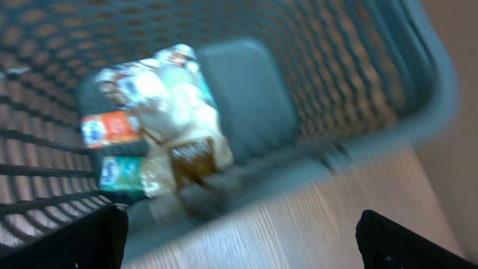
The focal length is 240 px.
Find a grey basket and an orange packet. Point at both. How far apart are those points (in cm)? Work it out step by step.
Grey basket: pixel (329, 74), depth ≈ 36.0 cm
Orange packet: pixel (110, 128), depth ≈ 36.5 cm
Difference in the image plane ≈ 33.9 cm
Depth difference = 36.5 - 36.0 = 0.5 cm
Total distance = √(difference in the image plane² + depth difference²) = √(33.9² + 0.5²) = 33.9 cm
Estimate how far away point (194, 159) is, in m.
0.364
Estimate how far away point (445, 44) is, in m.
0.466
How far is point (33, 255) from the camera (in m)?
0.058
